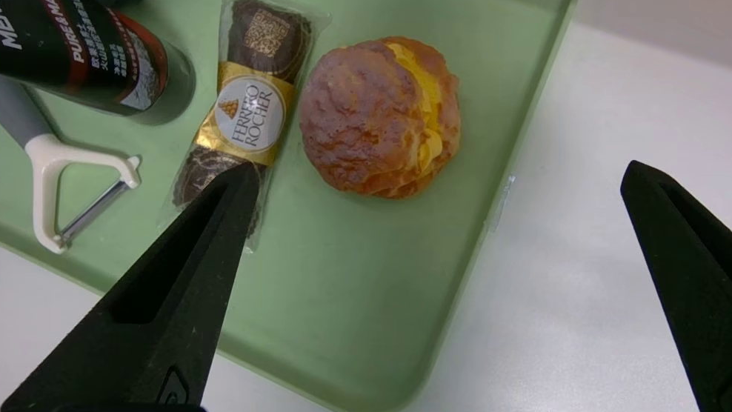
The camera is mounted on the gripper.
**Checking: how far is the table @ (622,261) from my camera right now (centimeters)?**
22.6 cm

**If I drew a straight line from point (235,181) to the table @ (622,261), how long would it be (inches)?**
7.7 in

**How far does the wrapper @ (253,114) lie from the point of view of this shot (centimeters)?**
23.4 cm

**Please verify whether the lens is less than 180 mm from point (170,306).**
Yes

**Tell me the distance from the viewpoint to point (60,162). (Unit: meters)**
0.283 m

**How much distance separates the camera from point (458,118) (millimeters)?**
222 mm

